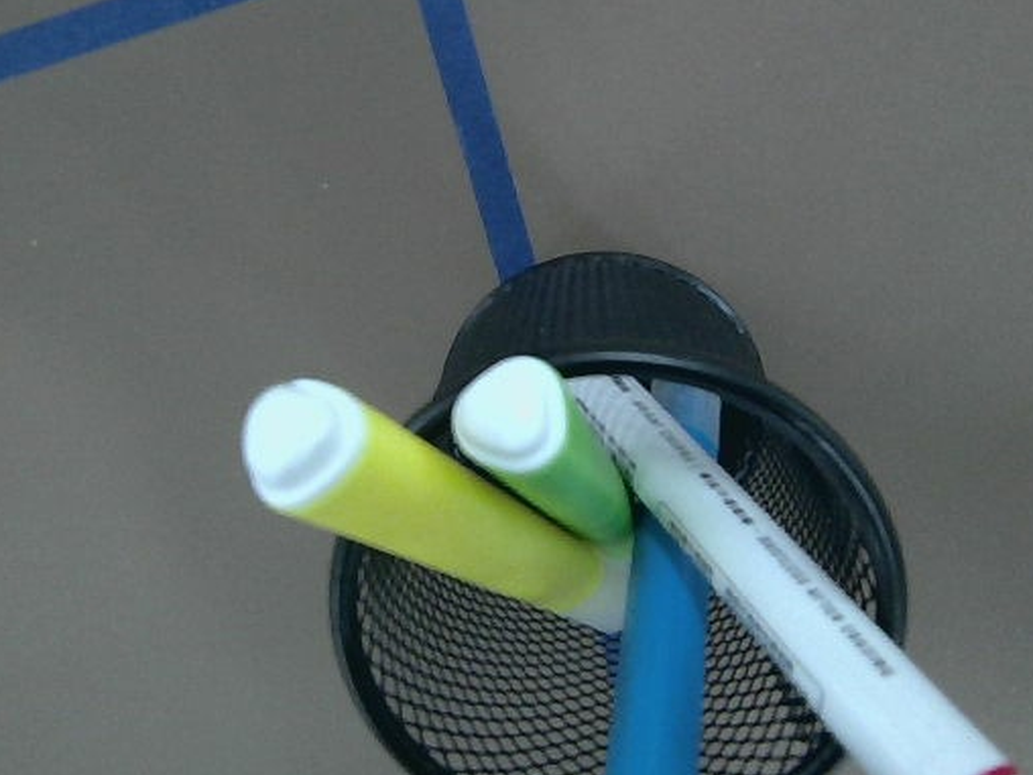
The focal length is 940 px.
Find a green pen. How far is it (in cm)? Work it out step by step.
Pixel: (519, 424)
Opposite edges: (520, 497), (582, 414)
Size in pixels = √((582 − 520)² + (497 − 414)²) = 104 px
Actual size ≈ 1.4 cm
Distance = focal length × actual size ÷ size in pixels = 940 × 1.4 ÷ 104 = 12.7 cm
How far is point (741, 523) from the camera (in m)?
0.143
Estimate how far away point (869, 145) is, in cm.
21.5
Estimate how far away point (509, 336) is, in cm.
17.0
